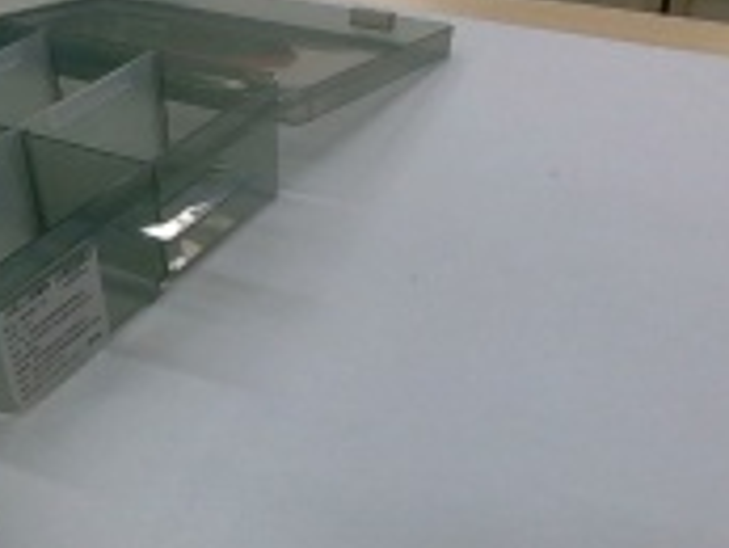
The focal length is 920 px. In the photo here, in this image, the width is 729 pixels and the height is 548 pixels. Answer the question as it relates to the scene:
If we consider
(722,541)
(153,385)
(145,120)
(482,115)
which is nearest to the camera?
(722,541)

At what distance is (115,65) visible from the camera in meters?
0.31

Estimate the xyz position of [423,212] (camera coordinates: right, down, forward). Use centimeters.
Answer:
(1.8, -1.9, 29.7)

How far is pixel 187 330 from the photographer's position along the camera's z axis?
244 millimetres

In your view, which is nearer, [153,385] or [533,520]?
[533,520]

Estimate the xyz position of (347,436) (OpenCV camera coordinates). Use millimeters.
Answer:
(-4, 38, 212)

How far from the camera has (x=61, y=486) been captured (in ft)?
0.65

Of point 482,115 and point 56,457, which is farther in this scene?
point 482,115

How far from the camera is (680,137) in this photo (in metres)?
0.34

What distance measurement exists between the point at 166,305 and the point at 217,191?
1.38 inches

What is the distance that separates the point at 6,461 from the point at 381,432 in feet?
0.29

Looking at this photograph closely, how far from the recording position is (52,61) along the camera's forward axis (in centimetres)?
32.4

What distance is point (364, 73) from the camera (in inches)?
13.27

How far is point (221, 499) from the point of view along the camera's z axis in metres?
0.20

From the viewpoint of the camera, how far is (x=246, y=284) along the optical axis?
262 mm

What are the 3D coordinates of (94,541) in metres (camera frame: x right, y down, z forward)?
(-0.057, 0.056, 0.184)

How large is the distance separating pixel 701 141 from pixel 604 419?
15.6 cm

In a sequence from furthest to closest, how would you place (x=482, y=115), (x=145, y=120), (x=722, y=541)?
(x=482, y=115) → (x=145, y=120) → (x=722, y=541)

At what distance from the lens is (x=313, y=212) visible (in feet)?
0.97

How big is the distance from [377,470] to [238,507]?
3.2cm

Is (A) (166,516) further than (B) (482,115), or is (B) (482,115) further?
(B) (482,115)

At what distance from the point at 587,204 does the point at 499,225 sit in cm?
3.1

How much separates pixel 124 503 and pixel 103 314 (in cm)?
5.8
